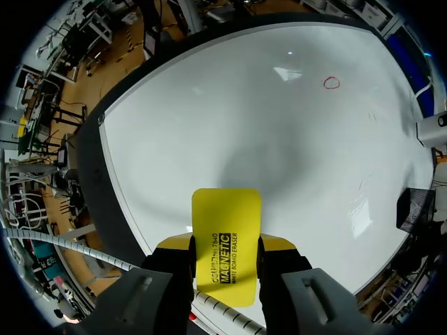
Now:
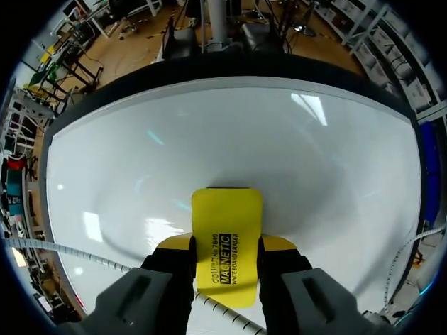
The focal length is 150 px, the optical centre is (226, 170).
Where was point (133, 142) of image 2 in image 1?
[253, 51]
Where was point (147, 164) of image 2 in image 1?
[273, 57]
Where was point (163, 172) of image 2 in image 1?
[286, 59]
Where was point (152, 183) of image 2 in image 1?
[284, 65]
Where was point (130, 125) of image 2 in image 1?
[243, 45]
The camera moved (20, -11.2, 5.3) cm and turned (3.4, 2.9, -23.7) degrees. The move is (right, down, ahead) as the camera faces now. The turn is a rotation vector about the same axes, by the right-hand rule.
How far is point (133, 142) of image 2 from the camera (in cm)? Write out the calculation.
Match in image 1: (253, 51)
Lens distortion: too large to triangulate
Estimated depth ≈ 13.4 cm
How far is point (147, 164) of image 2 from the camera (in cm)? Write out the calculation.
Match in image 1: (273, 57)
Lens distortion: too large to triangulate
Estimated depth ≈ 13.1 cm
